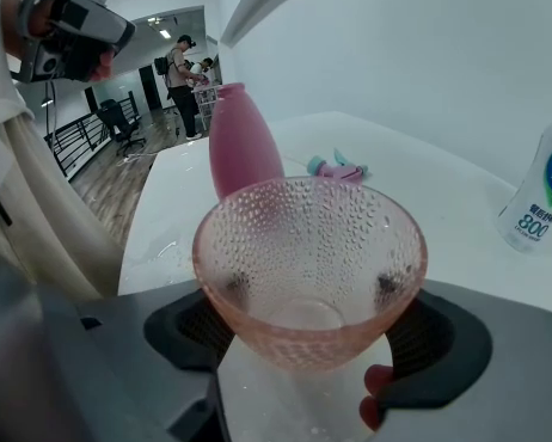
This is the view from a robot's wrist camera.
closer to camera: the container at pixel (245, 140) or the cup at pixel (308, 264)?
the cup
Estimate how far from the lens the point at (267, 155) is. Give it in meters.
0.172 metres
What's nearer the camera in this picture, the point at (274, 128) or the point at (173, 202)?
the point at (173, 202)
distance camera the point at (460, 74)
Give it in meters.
0.177 metres
